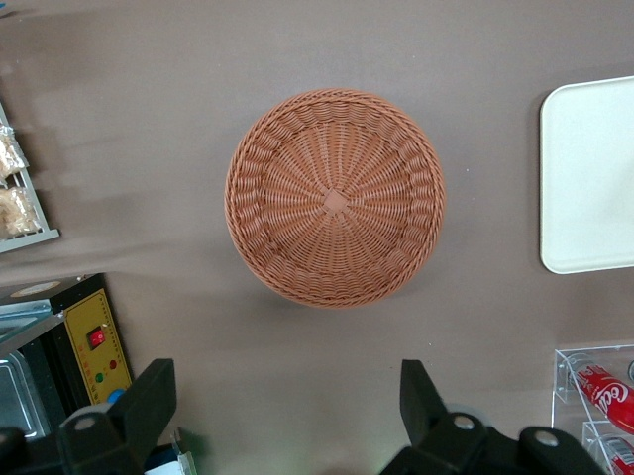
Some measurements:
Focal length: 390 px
1. Find any basket and give the pixel.
(336, 198)
2. Camera distance of the spot at pixel (161, 282), in mm?
610mm
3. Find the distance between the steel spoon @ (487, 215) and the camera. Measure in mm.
Not visible
